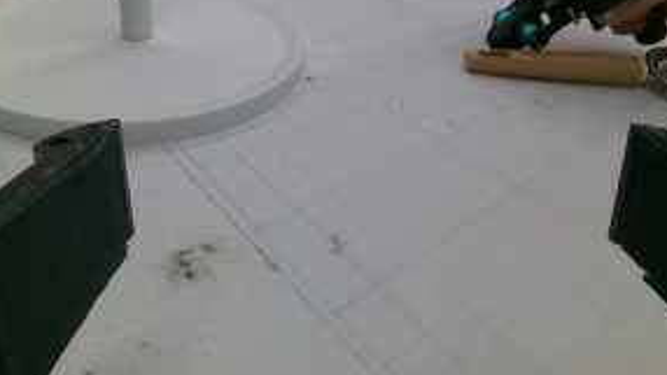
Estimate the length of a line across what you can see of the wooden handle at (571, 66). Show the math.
Real span: about 12.7 cm
Edge pixels: (464, 60), (644, 71)
Apparent span = sqrt((644 - 464)^2 + (71 - 60)^2) = 180 px
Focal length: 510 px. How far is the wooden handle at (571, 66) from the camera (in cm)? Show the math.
Distance from the camera = focal length * real span / apparent span = 510 * 12.7 / 180 = 36.0 cm
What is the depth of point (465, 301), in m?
0.18
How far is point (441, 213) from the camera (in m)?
0.22
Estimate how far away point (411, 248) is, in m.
0.20
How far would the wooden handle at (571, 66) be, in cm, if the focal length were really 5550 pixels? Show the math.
Distance from the camera = focal length * real span / apparent span = 5550 * 12.7 / 180 = 391.6 cm
